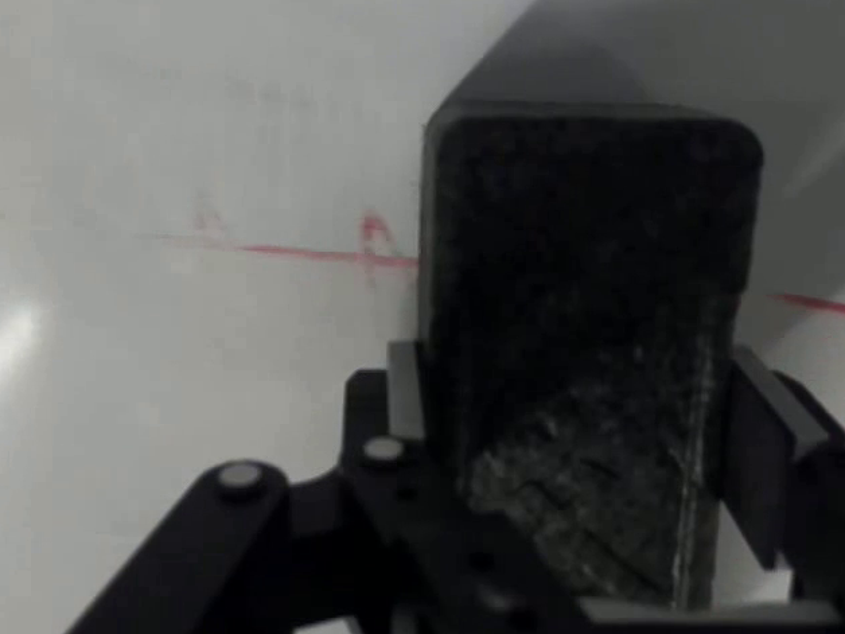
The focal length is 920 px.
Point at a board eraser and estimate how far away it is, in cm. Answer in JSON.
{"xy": [585, 198], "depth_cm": 13.8}
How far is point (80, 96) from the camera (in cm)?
15.9
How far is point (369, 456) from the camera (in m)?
0.12
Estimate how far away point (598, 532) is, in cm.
15.1
